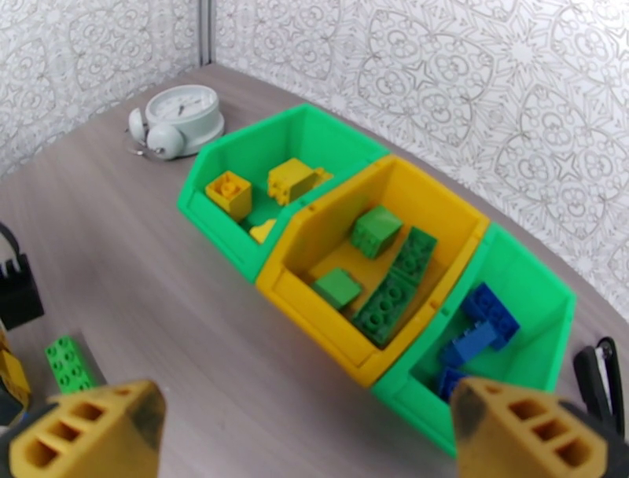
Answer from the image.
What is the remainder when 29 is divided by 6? The remainder is 5.
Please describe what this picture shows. The picture shows a row of green and yellow bins holding toy bricks sorted by colour on a wooden-looking table, with a white alarm clock, a loose green brick and black objects nearby.
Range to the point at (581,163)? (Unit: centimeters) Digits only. 31.0
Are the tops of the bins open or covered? They are open.
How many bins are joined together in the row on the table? There are three bins in the row.
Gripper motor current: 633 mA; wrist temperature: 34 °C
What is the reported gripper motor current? 633 mA
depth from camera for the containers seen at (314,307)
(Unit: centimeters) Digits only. 23.8
